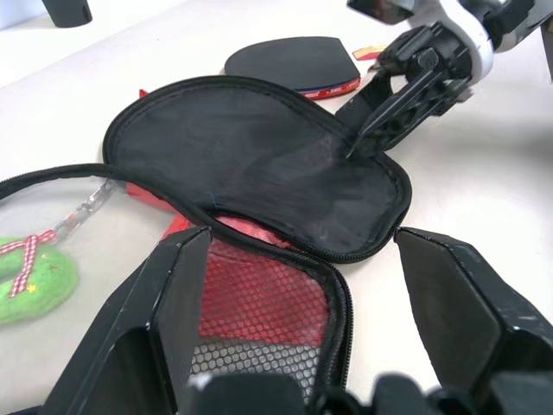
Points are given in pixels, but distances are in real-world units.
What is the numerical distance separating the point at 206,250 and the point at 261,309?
0.278ft

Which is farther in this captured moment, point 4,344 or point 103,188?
point 103,188

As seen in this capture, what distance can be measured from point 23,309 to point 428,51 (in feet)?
0.920

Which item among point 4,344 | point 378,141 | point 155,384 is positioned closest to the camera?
point 155,384

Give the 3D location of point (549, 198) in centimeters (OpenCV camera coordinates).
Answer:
(20.1, -0.8, 24.8)

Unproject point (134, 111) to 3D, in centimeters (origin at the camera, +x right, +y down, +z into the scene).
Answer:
(-11.8, -8.1, 28.1)

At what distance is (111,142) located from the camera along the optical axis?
0.260m

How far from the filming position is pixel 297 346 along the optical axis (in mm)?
161

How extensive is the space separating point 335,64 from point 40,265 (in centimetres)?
33.1

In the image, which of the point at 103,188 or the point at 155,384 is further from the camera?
the point at 103,188

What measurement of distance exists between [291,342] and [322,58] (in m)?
0.327

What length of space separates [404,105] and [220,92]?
0.160 m

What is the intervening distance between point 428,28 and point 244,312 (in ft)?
0.687

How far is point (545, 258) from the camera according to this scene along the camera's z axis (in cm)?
21.3

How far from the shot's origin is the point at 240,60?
0.384 m

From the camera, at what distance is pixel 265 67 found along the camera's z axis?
37.2 cm

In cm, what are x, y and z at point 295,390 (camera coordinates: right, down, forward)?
(0.3, 2.9, 5.3)

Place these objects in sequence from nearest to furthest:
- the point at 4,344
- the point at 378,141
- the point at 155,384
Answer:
the point at 155,384, the point at 4,344, the point at 378,141

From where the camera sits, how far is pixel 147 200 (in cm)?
23.1

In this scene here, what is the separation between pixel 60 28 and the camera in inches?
20.56

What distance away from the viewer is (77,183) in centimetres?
24.6

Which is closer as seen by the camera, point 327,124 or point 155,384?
point 155,384

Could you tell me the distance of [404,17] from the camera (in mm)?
229
